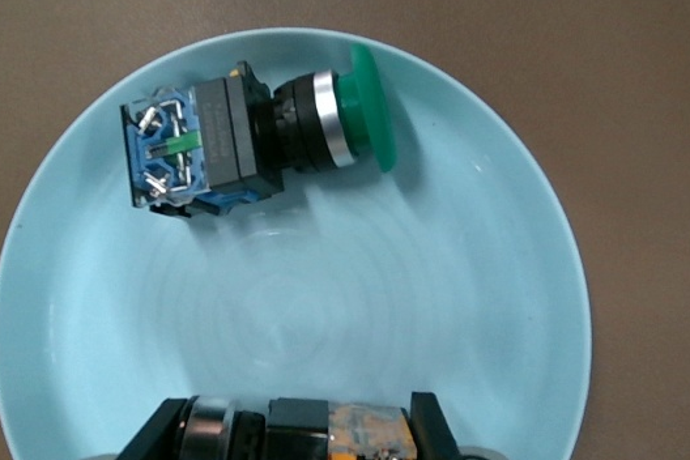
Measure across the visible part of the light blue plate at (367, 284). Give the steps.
True size ~ 18.1 cm
Edge pixels: (0, 262), (576, 253)
Size in pixels = sqrt((576 - 0)**2 + (262 - 253)**2) = 576 px
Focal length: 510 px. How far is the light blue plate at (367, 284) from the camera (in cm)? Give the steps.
Depth = focal length * true size / size in pixels = 510 * 18.1 / 576 = 16.0 cm
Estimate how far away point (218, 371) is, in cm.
17.1
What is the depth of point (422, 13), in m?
0.174
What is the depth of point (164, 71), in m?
0.165
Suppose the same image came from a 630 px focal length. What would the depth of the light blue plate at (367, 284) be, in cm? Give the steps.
Depth = focal length * true size / size in pixels = 630 * 18.1 / 576 = 19.8 cm
